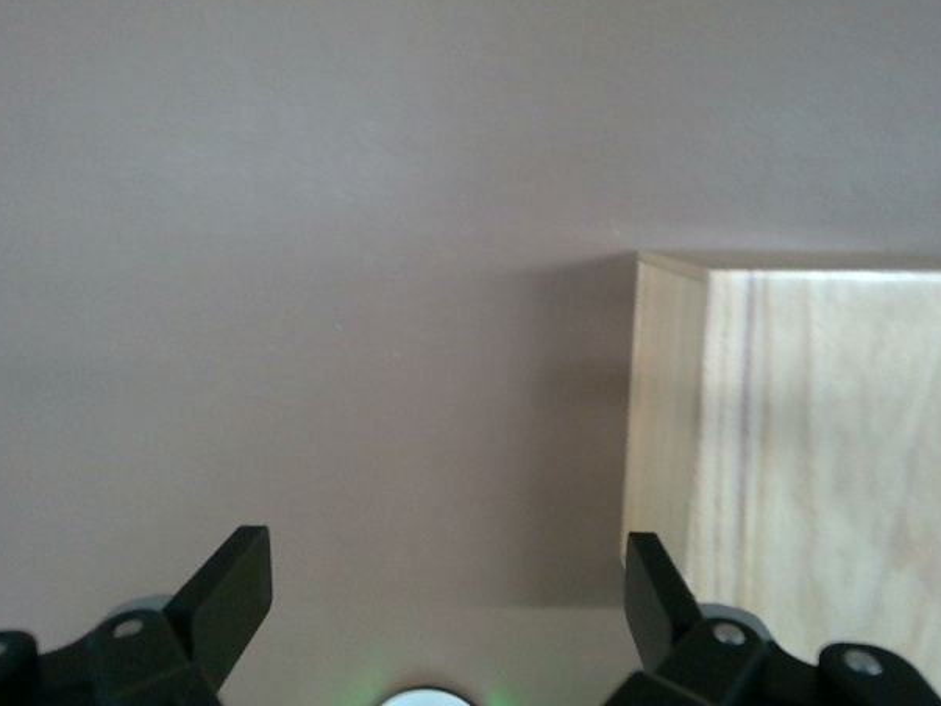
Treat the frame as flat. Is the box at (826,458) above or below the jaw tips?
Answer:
above
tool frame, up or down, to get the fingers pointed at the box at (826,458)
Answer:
down
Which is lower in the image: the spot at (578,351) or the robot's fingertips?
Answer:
the robot's fingertips
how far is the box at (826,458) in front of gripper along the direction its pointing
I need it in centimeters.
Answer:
26.6
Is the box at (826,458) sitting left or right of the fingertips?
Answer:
right
